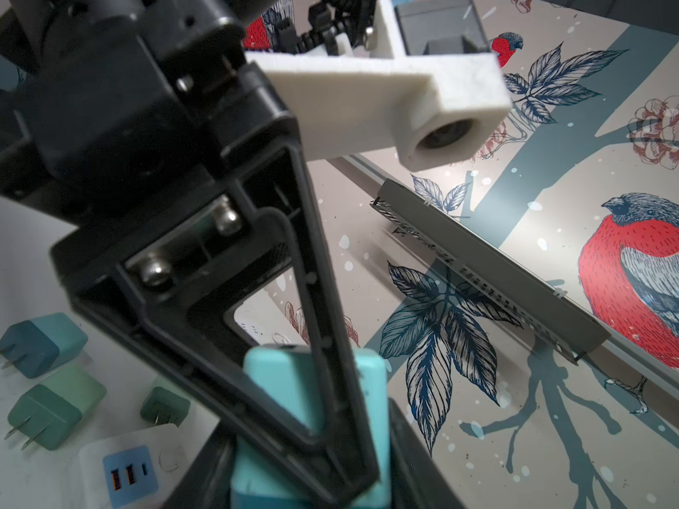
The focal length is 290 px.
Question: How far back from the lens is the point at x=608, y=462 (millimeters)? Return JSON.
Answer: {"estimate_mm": 523}

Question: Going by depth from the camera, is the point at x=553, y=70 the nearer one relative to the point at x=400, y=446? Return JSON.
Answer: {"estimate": false}

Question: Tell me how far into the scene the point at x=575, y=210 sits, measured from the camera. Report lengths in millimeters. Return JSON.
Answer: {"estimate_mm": 612}

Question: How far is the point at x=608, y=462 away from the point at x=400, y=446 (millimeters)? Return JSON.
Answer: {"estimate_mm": 678}

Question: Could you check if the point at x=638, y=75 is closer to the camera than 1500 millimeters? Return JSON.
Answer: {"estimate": true}

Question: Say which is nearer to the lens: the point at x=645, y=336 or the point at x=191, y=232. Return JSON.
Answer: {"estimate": "point at x=191, y=232"}

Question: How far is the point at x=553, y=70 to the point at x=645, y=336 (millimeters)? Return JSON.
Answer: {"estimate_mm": 533}

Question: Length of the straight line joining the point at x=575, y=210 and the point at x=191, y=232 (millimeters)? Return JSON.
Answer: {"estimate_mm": 743}

